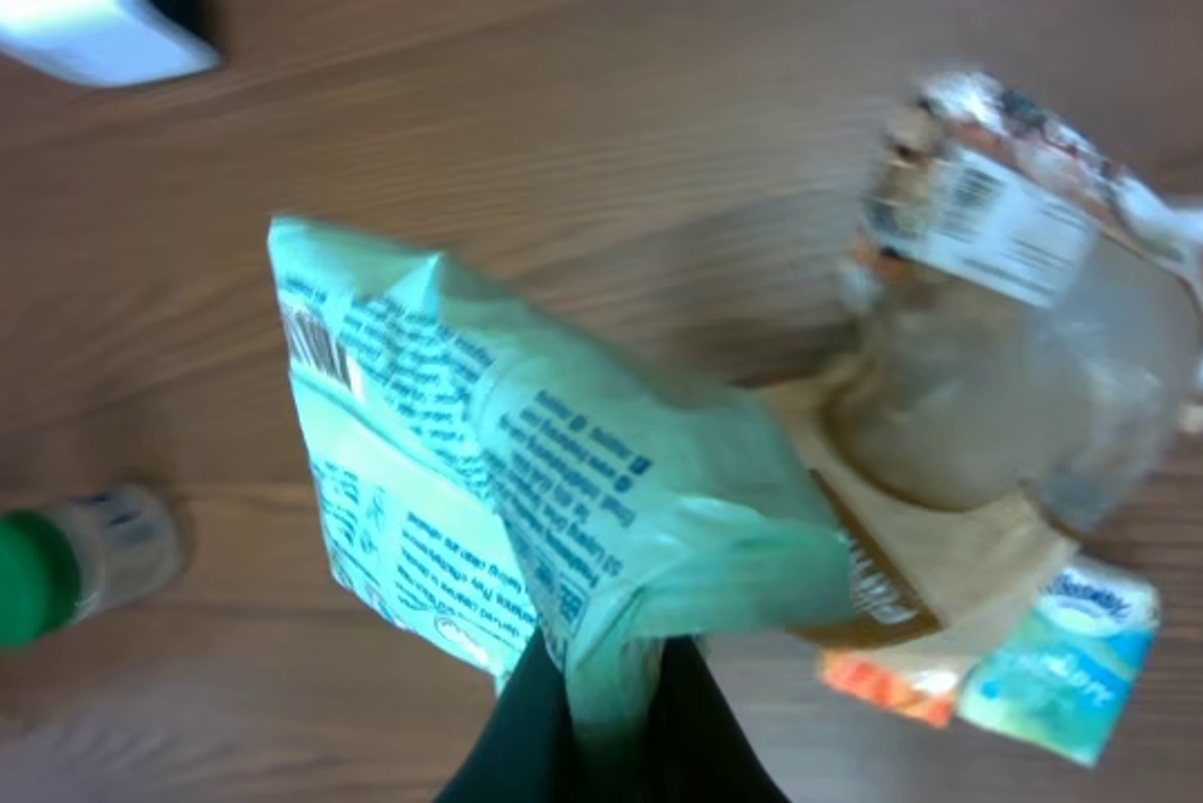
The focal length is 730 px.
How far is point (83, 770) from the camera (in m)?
0.491
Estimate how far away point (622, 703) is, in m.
0.072
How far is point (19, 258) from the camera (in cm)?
43.7
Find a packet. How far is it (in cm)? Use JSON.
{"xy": [1047, 690], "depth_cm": 27.0}
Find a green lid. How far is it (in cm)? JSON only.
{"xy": [12, 571], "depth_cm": 35.3}
